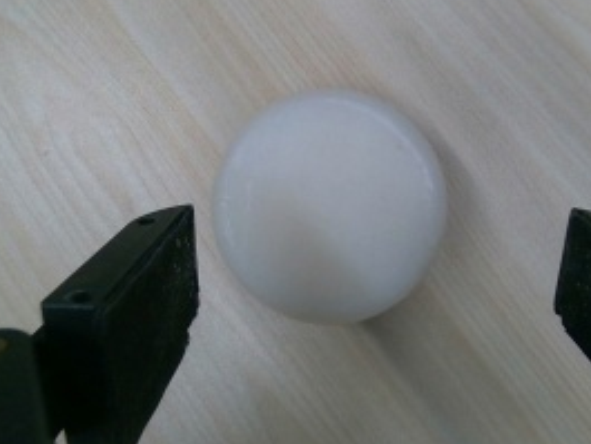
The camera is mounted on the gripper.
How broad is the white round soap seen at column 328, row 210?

61 mm, roughly.

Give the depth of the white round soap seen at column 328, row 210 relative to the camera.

128 mm.

